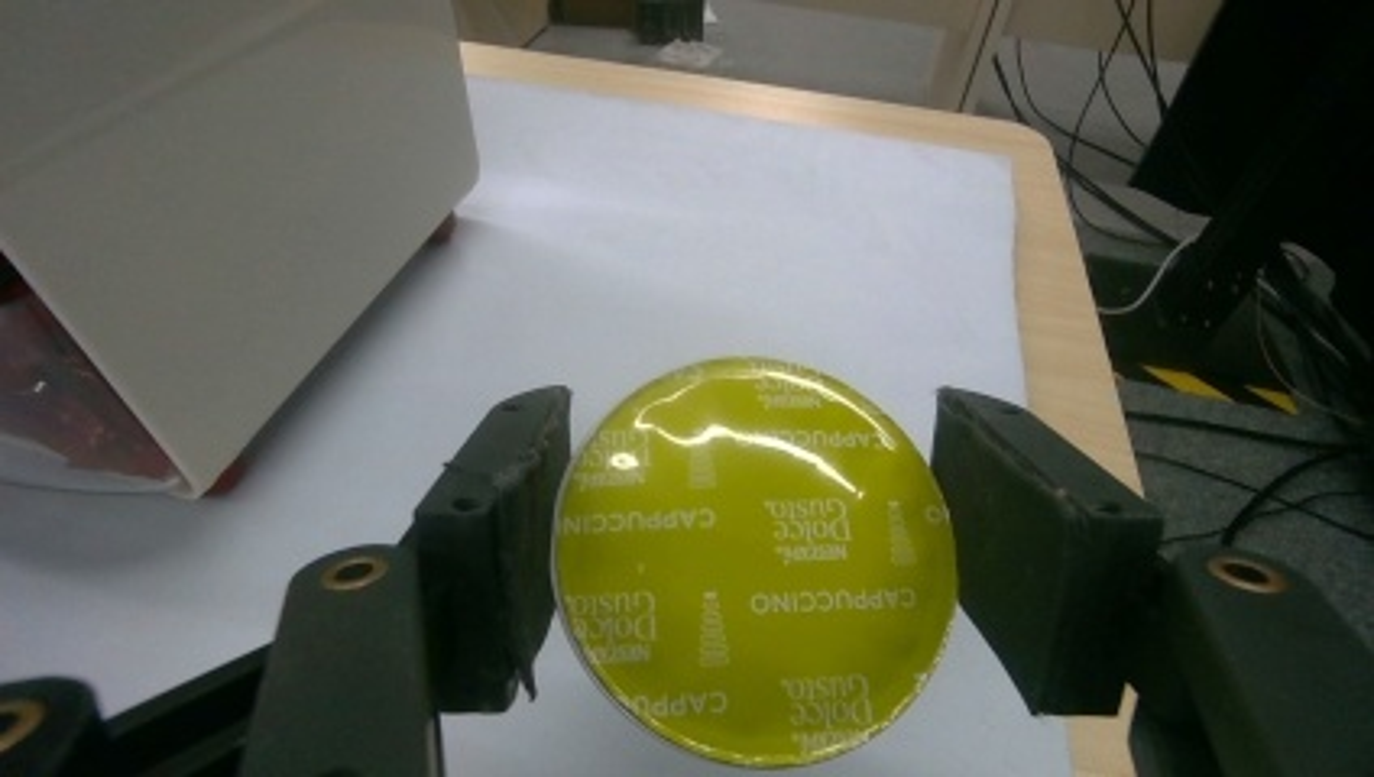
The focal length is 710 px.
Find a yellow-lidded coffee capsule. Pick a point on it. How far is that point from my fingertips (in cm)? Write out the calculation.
Where the fingertips would meet: at (741, 442), depth ≈ 11.2 cm
Yellow-lidded coffee capsule: at (756, 539), depth ≈ 7.4 cm
Forward = object depth - fingertip depth = 7.4 - 11.2 = -3.8 cm
Right of the fingertips ≈ -0.1 cm
Down from the fingertips ≈ 0.7 cm
Straight-line distance = sqrt(forward^2 + right^2 + down^2) = sqrt((-3.8)^2 + (-0.1)^2 + 0.7^2) = 3.9 cm
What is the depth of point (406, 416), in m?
0.21
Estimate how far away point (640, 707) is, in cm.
6.9
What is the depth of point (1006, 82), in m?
1.73
